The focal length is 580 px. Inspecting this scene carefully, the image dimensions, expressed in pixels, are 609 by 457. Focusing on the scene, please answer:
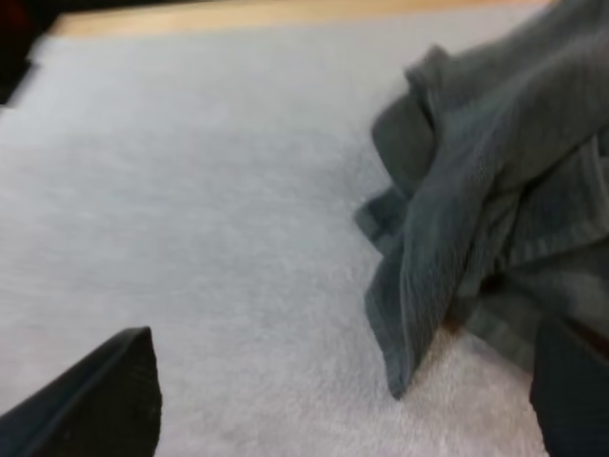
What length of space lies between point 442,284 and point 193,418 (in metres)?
0.191

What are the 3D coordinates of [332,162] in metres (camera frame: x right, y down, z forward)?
(0.016, -0.059, 0.451)

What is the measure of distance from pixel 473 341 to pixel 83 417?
11.49 inches

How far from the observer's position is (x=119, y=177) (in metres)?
0.542

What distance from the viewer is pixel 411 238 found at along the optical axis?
0.347 metres

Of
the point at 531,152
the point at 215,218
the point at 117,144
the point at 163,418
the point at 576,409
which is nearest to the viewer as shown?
the point at 576,409

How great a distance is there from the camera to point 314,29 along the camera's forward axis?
0.541 metres

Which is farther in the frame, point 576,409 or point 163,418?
point 163,418

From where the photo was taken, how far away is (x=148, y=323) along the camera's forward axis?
1.450 ft

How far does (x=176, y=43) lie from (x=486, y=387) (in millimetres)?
475

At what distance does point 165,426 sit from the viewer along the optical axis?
392 mm

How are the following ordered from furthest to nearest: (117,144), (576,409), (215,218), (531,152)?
1. (117,144)
2. (215,218)
3. (531,152)
4. (576,409)

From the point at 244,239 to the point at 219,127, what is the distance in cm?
13.0

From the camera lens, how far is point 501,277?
1.109ft

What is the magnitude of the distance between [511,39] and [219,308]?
0.276 meters

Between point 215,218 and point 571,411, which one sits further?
point 215,218

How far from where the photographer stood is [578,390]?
0.096 meters

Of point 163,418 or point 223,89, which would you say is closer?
point 163,418

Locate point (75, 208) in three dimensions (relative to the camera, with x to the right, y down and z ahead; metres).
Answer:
(-0.220, -0.027, 0.544)

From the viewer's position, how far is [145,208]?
50.6cm

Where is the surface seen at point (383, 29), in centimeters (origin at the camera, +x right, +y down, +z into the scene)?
(6.2, -18.1, 50.5)

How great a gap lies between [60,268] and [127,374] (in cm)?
45.8

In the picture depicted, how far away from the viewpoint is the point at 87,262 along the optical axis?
1.645ft
